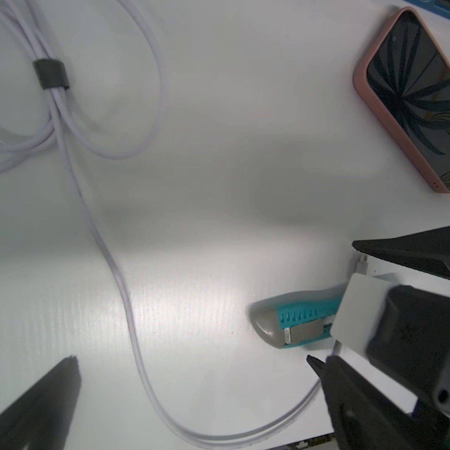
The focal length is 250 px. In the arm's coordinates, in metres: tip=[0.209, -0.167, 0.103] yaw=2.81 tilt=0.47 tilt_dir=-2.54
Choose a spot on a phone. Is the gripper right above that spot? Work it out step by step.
Phone: pixel (407, 83)
Where the gripper would land: (163, 286)
Offset right in the picture ~ 0.201 m
Offset up in the picture ~ 0.147 m
Picture right, in the arm's axes = (cos(yaw), sin(yaw)) = (cos(2.81), sin(2.81)) = (-0.946, 0.326)
Picture up, in the arm's axes = (-sin(yaw), cos(yaw)) = (-0.326, -0.946)
Move = offset right * picture right + offset up * picture up = 0.201 * (-0.946, 0.326) + 0.147 * (-0.326, -0.946) = (-0.238, -0.074) m
Target = tip + move = (0.209, -0.167) + (-0.238, -0.074) = (-0.029, -0.241) m
Distance to move = sqrt((-0.238)**2 + (-0.074)**2) = 0.249 m
Lined up (within 0.02 m)? 0.249 >= 0.02, so no
